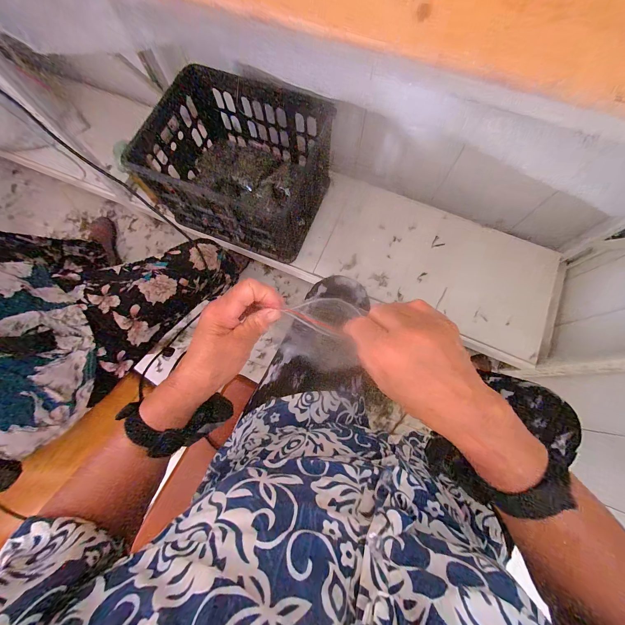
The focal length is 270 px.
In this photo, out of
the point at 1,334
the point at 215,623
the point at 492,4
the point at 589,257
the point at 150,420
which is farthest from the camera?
the point at 589,257

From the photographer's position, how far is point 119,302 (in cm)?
46.6

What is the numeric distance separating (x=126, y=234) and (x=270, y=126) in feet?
2.36

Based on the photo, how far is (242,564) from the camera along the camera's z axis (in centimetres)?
17.3

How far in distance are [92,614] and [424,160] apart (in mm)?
1086

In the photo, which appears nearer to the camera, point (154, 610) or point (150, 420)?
point (154, 610)

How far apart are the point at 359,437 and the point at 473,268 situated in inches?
27.10

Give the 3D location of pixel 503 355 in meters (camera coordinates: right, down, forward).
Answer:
(0.533, 0.119, 0.759)

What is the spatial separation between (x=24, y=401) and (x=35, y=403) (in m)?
0.01

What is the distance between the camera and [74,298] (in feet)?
1.54

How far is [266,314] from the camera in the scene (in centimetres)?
27.1

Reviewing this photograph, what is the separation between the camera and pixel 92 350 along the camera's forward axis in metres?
0.43

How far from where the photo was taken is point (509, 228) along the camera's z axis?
87.4 centimetres

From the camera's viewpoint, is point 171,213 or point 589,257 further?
point 171,213

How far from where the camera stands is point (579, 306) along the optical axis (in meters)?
0.73

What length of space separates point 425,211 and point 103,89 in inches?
50.39

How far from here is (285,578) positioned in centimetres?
16.6

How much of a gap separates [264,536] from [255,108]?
0.97 m

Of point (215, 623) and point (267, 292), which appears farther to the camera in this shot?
point (267, 292)

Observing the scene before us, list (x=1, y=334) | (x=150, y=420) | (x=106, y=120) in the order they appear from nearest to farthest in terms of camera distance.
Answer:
(x=150, y=420) < (x=1, y=334) < (x=106, y=120)

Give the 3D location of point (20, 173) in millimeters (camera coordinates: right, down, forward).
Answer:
(-1254, -598, 1167)

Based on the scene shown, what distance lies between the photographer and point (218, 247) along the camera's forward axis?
22.94 inches

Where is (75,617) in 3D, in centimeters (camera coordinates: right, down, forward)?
(-13.1, 16.8, 15.0)
